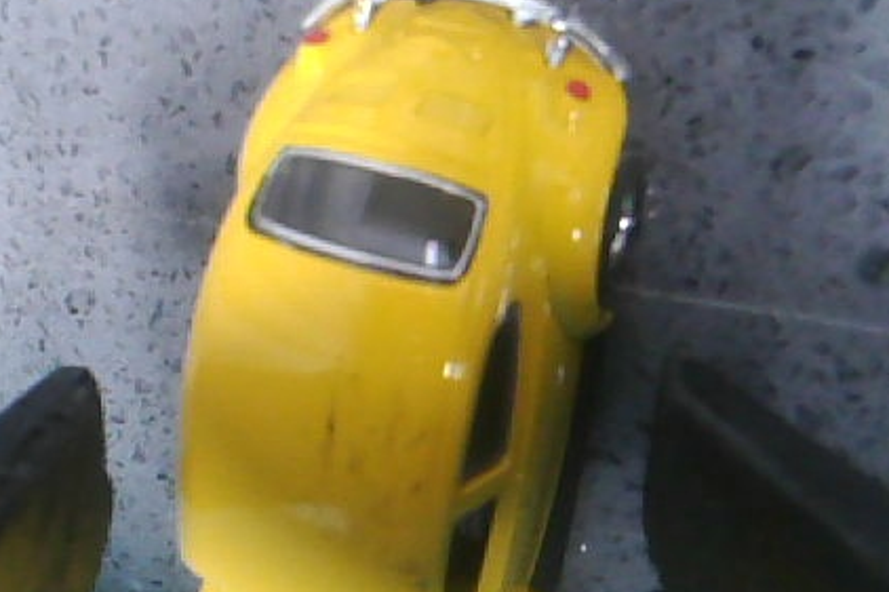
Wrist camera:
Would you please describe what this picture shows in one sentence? A yellow toy car with a rounded body sits on a speckled grey surface, seen from above between two dark gripper fingers.
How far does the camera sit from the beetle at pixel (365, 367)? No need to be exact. 105 mm
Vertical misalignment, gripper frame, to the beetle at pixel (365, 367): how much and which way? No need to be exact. up 19 mm
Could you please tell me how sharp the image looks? Somewhat soft and blurry
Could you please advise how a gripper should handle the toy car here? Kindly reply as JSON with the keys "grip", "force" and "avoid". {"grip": "close on both sides of the body", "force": "gentle but firm", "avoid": "pulling on the bumper or letting it roll on its wheels"}
